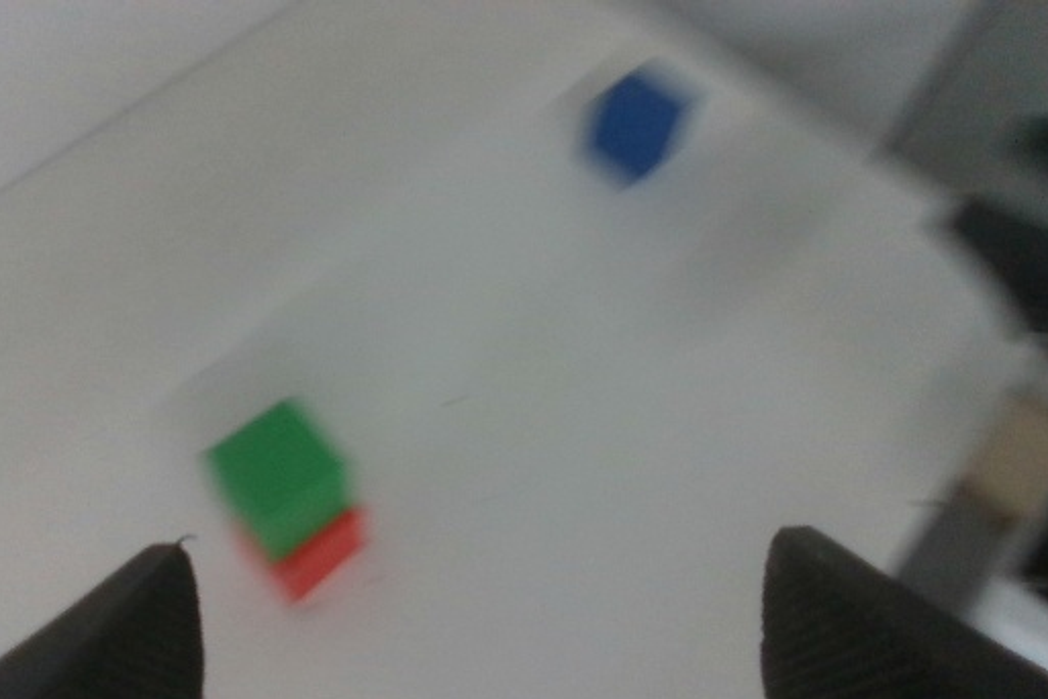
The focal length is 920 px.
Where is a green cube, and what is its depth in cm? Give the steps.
Location: (280, 475)
Edges: (237, 511), (326, 445)
Size in pixels = √((326 − 237)² + (511 − 445)²) = 111 px
Actual size ≈ 5.0 cm
Depth = focal length × actual size ÷ size in pixels = 920 × 5.0 ÷ 111 = 41.4 cm
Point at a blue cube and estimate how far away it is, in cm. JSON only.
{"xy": [634, 119], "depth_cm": 63.8}
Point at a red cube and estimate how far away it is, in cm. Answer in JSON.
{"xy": [323, 552], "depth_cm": 48.2}
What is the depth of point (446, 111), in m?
0.709
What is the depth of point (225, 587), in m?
0.509
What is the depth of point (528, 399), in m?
0.579
